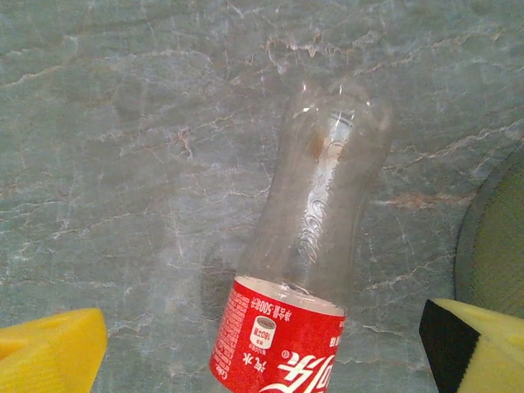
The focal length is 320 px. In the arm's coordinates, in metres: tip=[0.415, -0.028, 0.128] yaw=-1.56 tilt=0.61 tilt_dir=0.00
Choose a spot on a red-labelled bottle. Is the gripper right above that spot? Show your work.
Red-labelled bottle: pixel (281, 329)
Going straight down, the gripper lands at: (263, 291)
Gap right in the image ≈ 0.008 m
Gap up in the image ≈ -0.016 m
Image right, in the arm's axes = (cos(yaw), sin(yaw)) = (cos(-1.56), sin(-1.56)) = (0.011, -1.000)
Image up, in the arm's axes = (-sin(yaw), cos(yaw)) = (1.000, 0.011)
Move = gap right × image right + gap up × image up = 0.008 × (0.011, -1.000) + (-0.016) × (1.000, 0.011) = (-0.016, -0.008) m
New position = tip + move = (0.415, -0.028) + (-0.016, -0.008) = (0.399, -0.036) m
Distance to move = √((-0.016)² + (-0.008)²) = 0.018 m
Lined up (within 0.02 m)? 0.018 < 0.02, so yes
